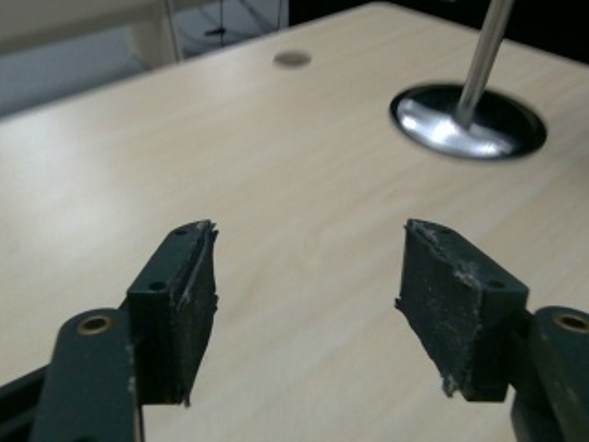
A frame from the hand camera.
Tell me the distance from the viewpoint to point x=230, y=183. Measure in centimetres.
39.0 centimeters.

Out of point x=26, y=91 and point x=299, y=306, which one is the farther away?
Point x=26, y=91.

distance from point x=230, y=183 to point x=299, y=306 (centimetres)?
15.9 centimeters.

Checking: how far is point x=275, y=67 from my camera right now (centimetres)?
59.9 centimeters.

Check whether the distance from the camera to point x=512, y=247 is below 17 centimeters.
No.

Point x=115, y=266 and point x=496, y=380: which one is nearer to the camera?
Point x=496, y=380.

